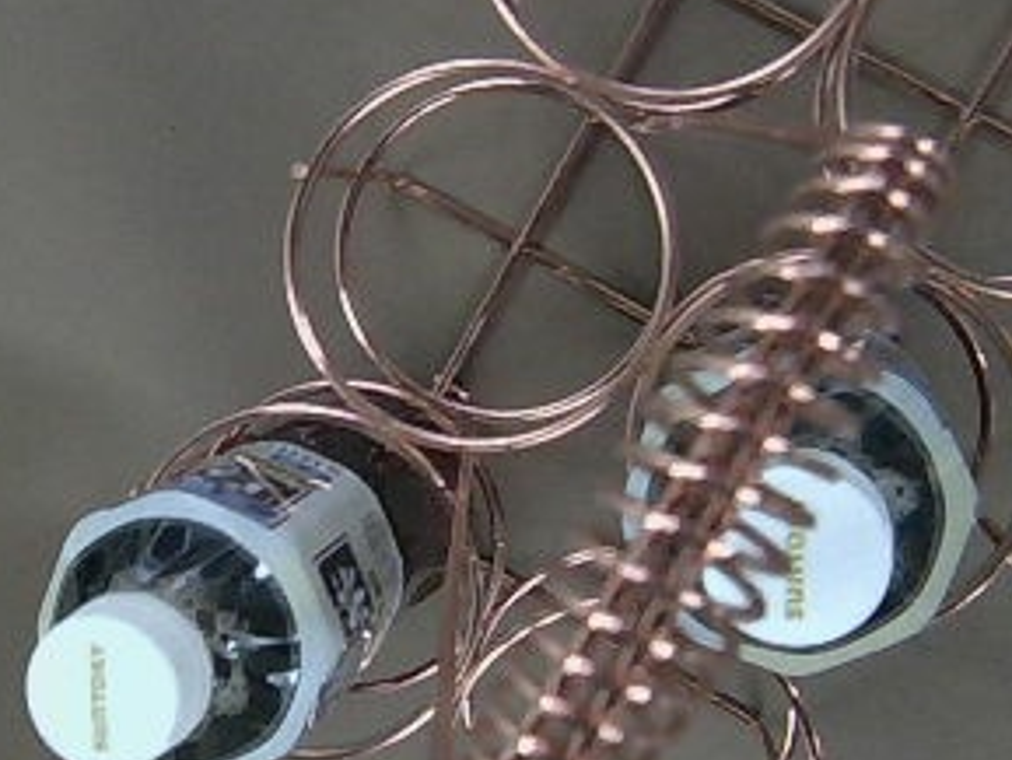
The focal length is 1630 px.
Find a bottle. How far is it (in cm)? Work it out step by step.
Location: (229, 597)
Edge pixels: (174, 480), (297, 739)
Apparent size = sqrt((297 - 174)^2 + (739 - 480)^2) = 287 px
Physical size ≈ 6.3 cm
Distance from the camera = focal length * physical size / apparent size = 1630 * 6.3 / 287 = 35.8 cm
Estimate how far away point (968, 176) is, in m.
0.423
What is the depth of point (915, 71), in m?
0.422
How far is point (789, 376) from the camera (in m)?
0.284
